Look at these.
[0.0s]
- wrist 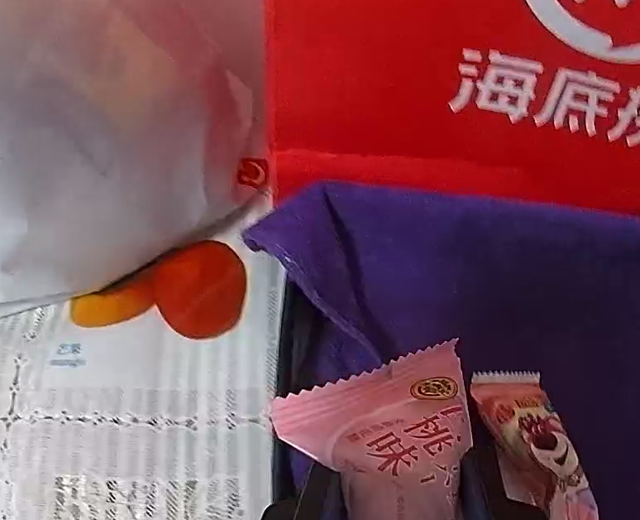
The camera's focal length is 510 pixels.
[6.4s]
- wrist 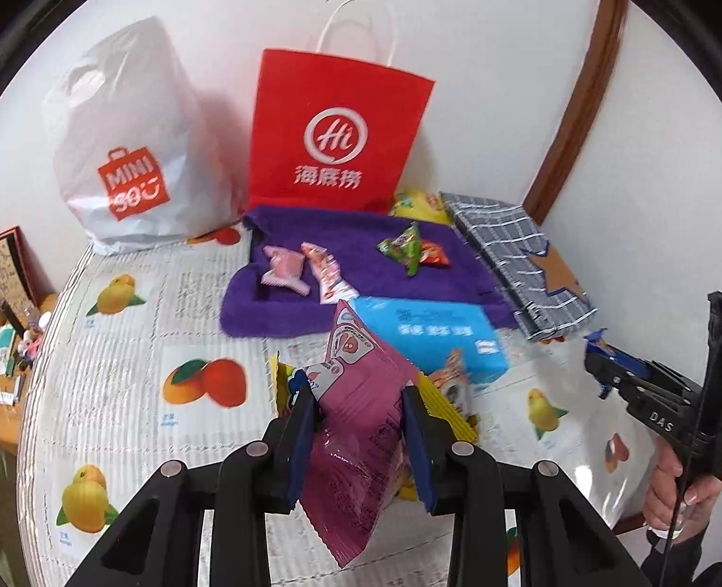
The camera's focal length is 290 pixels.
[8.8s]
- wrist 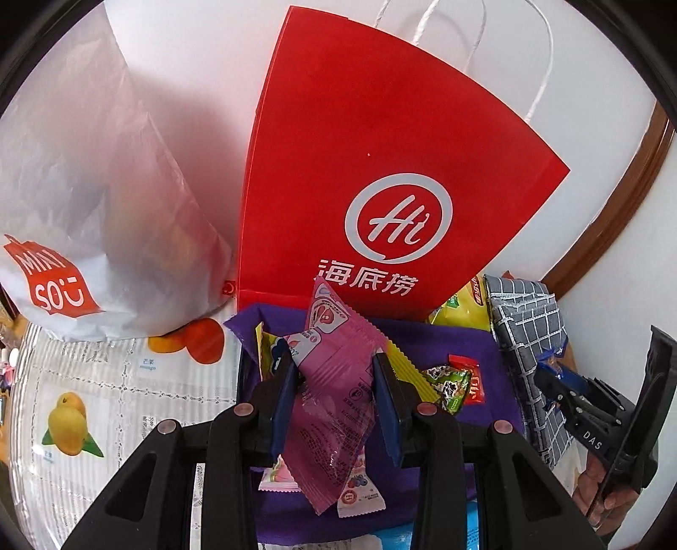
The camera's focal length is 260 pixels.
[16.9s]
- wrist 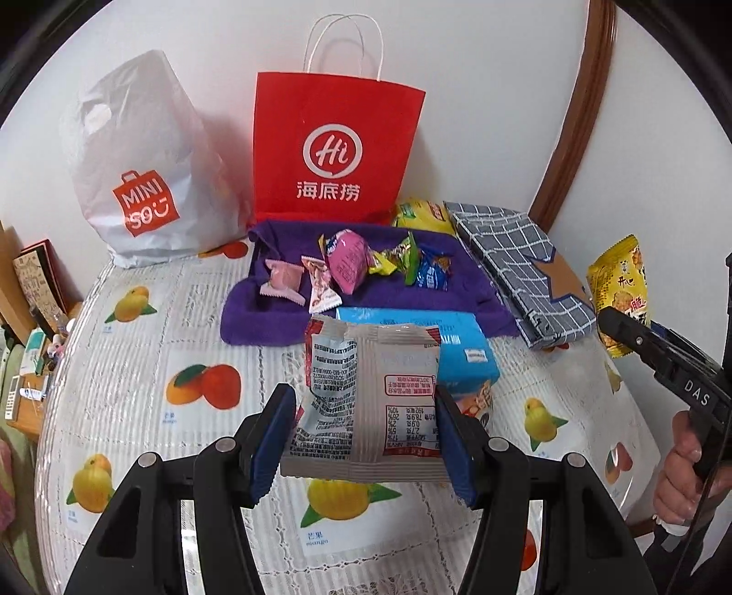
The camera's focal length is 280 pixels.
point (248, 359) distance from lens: 275 millimeters
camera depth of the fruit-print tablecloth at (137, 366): 234 millimeters
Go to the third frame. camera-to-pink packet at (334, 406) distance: 98 millimeters
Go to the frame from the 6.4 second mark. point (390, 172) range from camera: 414 millimeters
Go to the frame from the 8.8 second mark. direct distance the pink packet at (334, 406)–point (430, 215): 147 millimeters
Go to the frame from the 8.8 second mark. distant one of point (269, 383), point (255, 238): point (255, 238)
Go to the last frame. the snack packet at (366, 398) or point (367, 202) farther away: point (367, 202)
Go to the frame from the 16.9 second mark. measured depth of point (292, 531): 167 millimeters
